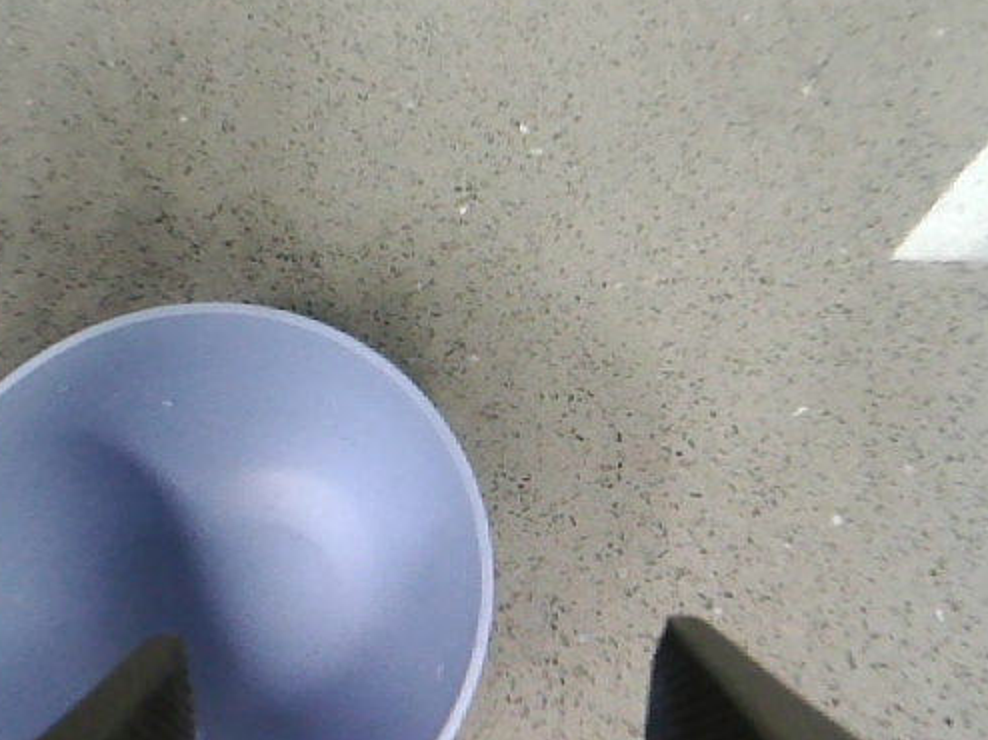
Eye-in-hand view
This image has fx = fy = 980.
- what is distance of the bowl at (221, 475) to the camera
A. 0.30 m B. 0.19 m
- A
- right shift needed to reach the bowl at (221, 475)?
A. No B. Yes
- A
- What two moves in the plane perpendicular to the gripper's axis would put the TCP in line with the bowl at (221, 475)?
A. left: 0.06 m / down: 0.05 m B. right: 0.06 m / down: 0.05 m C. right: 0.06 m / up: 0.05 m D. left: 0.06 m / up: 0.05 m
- A
